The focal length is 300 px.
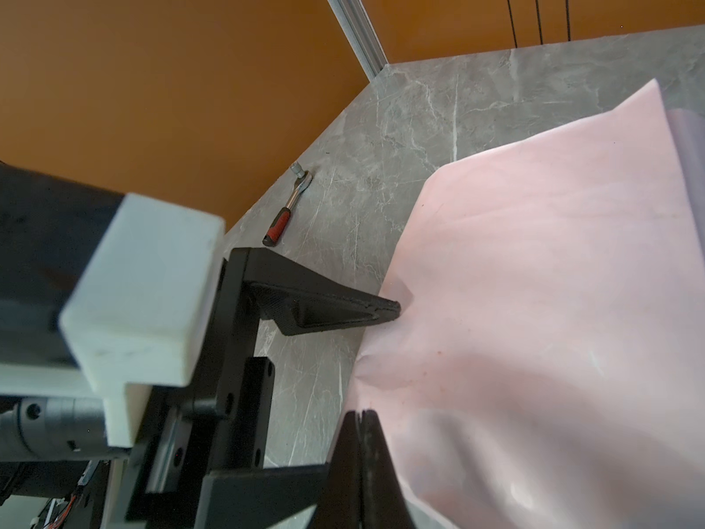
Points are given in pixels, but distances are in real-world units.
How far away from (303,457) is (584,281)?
0.229 meters

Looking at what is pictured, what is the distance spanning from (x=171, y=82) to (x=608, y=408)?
26.68 inches

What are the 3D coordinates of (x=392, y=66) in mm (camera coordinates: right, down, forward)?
(83, -383, 599)

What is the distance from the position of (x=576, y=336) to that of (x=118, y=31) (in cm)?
68.5

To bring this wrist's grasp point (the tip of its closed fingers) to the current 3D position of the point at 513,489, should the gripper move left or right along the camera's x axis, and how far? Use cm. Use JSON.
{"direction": "right", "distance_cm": 4.9}

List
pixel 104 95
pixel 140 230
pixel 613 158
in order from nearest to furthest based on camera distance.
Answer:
pixel 140 230 < pixel 613 158 < pixel 104 95

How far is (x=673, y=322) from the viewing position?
9.2 cm

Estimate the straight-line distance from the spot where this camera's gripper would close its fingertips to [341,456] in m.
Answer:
0.022

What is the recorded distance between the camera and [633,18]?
0.962ft

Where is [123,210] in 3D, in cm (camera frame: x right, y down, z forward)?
(-4.9, -1.1, 6.4)

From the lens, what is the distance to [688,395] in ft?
0.272

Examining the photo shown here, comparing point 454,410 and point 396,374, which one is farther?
point 396,374

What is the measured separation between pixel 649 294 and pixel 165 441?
0.177 metres

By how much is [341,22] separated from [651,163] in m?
0.664

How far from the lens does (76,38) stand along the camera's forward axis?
17.75 inches

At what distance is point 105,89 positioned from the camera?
48.8 centimetres

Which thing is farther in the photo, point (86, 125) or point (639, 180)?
point (86, 125)

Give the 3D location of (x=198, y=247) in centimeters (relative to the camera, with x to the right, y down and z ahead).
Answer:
(-3.4, -0.4, 6.6)

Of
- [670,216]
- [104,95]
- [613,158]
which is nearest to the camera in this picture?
[670,216]

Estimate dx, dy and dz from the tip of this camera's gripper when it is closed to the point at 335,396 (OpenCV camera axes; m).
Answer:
(-0.015, 0.057, 0.161)

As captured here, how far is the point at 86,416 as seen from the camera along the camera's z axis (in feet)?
0.406

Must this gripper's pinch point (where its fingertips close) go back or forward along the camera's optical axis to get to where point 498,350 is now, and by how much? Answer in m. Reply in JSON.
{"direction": "forward", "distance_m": 0.027}

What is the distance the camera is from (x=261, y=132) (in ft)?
2.021

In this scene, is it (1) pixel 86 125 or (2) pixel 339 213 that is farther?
(1) pixel 86 125

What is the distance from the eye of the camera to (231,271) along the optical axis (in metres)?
0.141

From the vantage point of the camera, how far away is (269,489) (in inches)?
4.15

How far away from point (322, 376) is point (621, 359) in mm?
224
